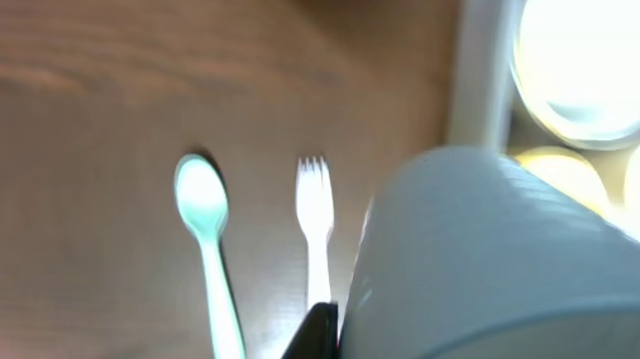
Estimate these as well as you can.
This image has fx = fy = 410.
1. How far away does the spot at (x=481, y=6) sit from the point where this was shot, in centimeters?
~30.6 cm.
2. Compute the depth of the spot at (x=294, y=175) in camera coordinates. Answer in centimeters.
~30.5 cm.
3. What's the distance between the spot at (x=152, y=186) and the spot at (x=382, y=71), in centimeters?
~18.6 cm.
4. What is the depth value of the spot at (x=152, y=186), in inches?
~11.6 in.
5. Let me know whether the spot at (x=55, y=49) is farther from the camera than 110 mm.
Yes.
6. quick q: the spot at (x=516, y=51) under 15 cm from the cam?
No.
